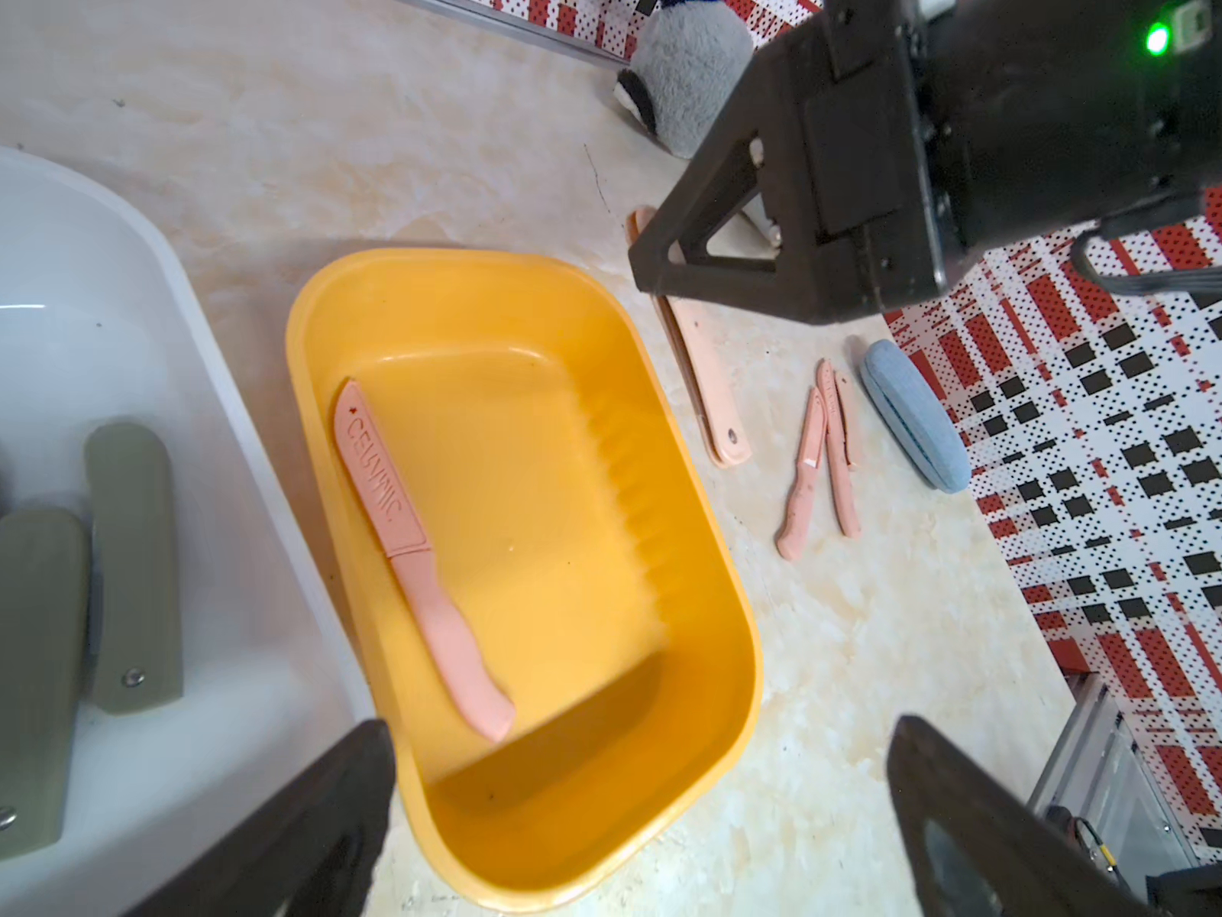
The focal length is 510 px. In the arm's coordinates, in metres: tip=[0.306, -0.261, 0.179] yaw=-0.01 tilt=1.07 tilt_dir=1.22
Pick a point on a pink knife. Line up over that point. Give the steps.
Pink knife: at (486, 708)
Going straight down, the gripper lands at: (430, 751)
Error right in the picture: about 0.020 m
Error up in the picture: about 0.015 m
Picture right, in the arm's axes = (cos(yaw), sin(yaw)) = (cos(-0.01), sin(-0.01)) = (1.000, -0.010)
Picture up, in the arm's axes = (-sin(yaw), cos(yaw)) = (0.010, 1.000)
Move = error right * picture right + error up * picture up = 0.020 * (1.000, -0.010) + 0.015 * (0.010, 1.000) = (0.020, 0.015) m
New position = tip + move = (0.306, -0.261) + (0.020, 0.015) = (0.326, -0.246) m
Distance to move = sqrt(0.020^2 + 0.015^2) = 0.025 m
Lined up already (within 0.02 m)? 0.025 >= 0.02, so no
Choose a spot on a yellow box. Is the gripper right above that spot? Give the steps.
Yellow box: at (490, 351)
Going straight down, the gripper lands at: (430, 751)
Error right in the picture: about -0.004 m
Error up in the picture: about 0.193 m
Picture right, in the arm's axes = (cos(yaw), sin(yaw)) = (cos(-0.01), sin(-0.01)) = (1.000, -0.010)
Picture up, in the arm's axes = (-sin(yaw), cos(yaw)) = (0.010, 1.000)
Move = error right * picture right + error up * picture up = -0.004 * (1.000, -0.010) + 0.193 * (0.010, 1.000) = (-0.002, 0.193) m
New position = tip + move = (0.306, -0.261) + (-0.002, 0.193) = (0.304, -0.068) m
Distance to move = sqrt((-0.002)^2 + 0.193^2) = 0.193 m
Lined up (within 0.02 m)? 0.193 >= 0.02, so no
